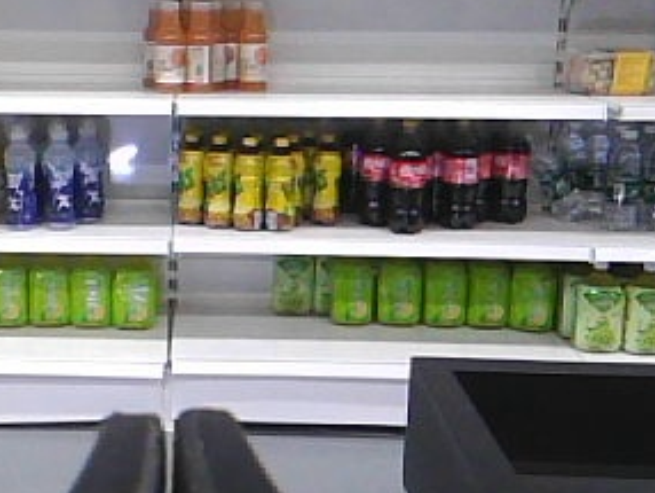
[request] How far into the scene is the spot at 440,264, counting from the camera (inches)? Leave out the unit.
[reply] 101.2
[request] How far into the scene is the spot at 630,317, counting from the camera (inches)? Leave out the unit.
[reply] 98.2
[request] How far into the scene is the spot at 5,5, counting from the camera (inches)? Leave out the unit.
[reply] 96.6
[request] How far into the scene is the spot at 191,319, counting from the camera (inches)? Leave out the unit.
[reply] 101.7
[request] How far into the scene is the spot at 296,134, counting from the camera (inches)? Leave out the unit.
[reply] 98.1
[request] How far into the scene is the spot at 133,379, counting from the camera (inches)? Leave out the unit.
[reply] 91.3
